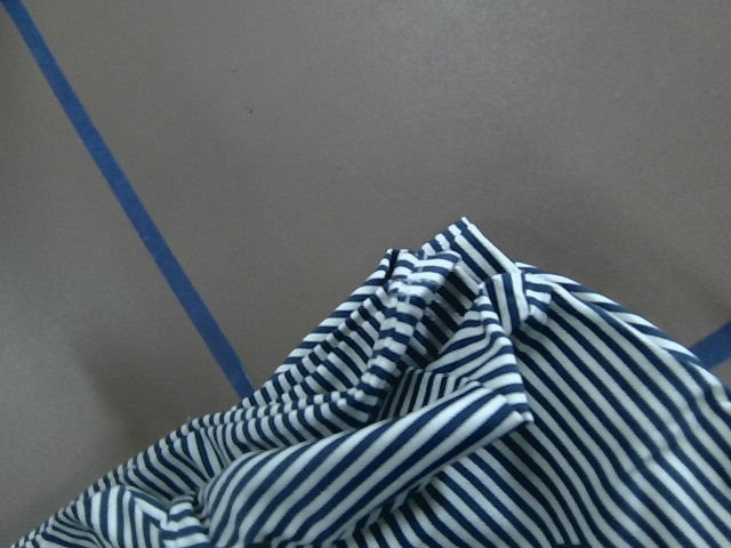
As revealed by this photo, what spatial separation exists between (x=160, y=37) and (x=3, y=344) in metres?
0.174

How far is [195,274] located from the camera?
0.241 metres

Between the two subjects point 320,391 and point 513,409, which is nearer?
point 513,409

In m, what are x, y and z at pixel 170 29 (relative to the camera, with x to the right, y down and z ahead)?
(-0.094, -0.117, 0.253)

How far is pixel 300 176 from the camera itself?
230 millimetres

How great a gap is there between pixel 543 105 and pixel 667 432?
12.3cm

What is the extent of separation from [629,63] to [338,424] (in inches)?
6.57

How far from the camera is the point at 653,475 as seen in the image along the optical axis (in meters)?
0.165

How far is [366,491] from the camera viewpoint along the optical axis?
158mm

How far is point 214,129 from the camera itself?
0.243 metres

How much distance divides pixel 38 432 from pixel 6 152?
0.146m

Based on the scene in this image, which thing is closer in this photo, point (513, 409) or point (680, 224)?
point (513, 409)

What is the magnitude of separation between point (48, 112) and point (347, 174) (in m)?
0.168

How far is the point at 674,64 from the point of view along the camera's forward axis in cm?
19.0

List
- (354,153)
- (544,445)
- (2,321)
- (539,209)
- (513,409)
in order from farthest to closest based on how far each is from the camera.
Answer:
(2,321) > (354,153) > (539,209) > (544,445) > (513,409)

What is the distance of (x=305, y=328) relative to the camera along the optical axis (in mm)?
225

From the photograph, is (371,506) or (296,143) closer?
(371,506)

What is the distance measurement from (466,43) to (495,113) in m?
0.032

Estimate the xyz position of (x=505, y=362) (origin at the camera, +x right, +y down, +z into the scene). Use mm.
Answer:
(42, 27, 159)

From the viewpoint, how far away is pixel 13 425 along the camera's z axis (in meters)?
0.265

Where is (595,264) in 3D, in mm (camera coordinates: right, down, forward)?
(84, -3, 194)

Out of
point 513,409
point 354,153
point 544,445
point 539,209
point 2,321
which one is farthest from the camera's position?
point 2,321

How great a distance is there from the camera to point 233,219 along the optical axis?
0.779 ft
